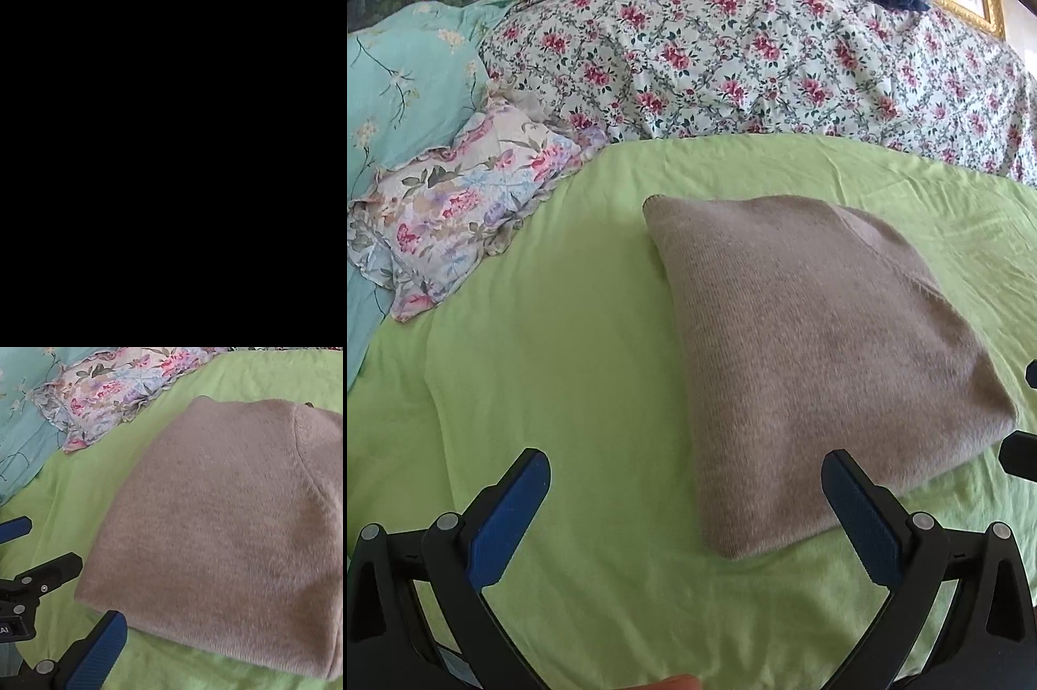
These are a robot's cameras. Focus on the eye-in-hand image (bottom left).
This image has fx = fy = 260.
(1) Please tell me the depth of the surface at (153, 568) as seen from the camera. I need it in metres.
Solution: Its depth is about 0.199 metres.
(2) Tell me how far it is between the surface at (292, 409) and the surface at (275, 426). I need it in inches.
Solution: approx 1.4 inches
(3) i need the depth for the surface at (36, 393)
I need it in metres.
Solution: 0.509 metres, roughly.
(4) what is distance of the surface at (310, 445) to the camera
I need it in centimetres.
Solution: Somewhere near 20.0 centimetres.
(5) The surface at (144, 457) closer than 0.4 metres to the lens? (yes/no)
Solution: yes
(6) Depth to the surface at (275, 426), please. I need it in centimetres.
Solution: Approximately 22.9 centimetres.
